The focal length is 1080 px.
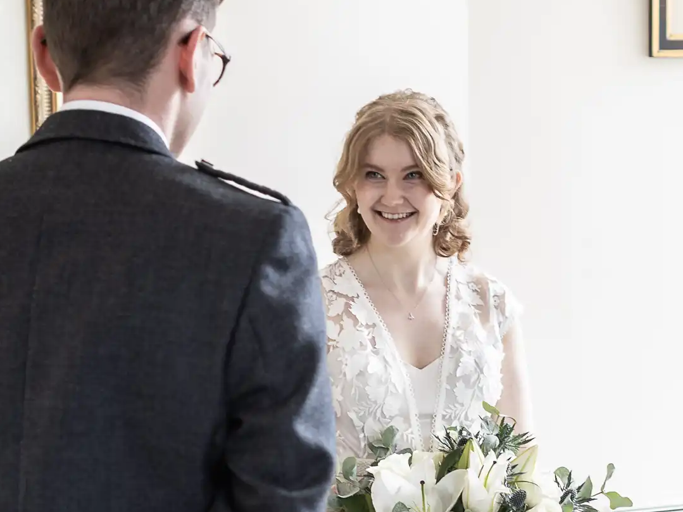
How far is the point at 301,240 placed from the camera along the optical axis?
1088mm

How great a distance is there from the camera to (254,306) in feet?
3.38

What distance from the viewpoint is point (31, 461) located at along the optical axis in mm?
1039

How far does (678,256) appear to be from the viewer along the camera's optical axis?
296 cm

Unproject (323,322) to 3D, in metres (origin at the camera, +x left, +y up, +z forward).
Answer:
(0.02, -0.07, 1.10)

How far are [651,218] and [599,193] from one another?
6.8 inches

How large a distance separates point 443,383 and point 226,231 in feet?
3.59

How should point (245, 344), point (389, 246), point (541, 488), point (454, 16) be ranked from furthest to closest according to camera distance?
point (454, 16) > point (389, 246) > point (541, 488) > point (245, 344)

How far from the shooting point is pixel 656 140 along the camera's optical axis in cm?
292

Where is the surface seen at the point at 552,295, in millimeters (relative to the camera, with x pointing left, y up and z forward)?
(-543, -105, 2835)

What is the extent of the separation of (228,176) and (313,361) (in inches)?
8.9

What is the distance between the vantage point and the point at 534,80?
2.78 m

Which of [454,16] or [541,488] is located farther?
[454,16]

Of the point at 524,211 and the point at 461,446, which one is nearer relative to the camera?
the point at 461,446

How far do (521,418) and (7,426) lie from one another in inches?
51.9

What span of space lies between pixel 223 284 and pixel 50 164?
0.72ft

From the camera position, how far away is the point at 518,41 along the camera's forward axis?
2.76 metres

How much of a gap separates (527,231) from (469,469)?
4.11 feet

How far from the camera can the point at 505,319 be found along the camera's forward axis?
2.19 meters

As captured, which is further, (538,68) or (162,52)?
(538,68)

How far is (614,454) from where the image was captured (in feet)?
9.53

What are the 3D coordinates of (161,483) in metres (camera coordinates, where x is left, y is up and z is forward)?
(0.18, -0.23, 1.06)

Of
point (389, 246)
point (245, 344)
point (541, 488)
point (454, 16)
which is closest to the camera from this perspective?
point (245, 344)
